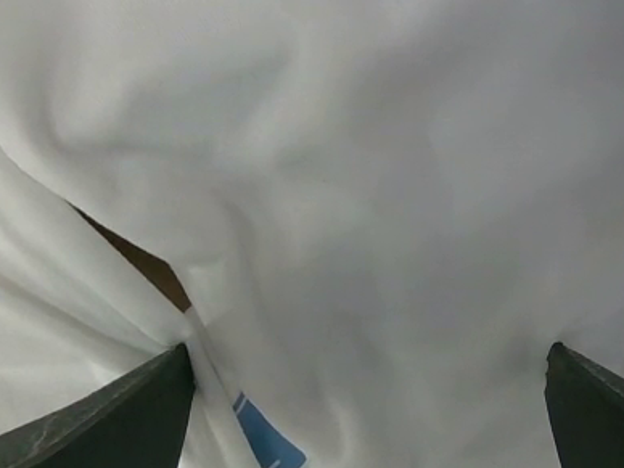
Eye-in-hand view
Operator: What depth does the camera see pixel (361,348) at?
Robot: 14.5 cm.
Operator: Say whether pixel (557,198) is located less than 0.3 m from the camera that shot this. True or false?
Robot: True.
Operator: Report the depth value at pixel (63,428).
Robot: 9.9 cm.
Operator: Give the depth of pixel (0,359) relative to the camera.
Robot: 15.1 cm.
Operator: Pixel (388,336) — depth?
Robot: 14.4 cm.
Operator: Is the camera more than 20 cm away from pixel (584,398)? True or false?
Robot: False.
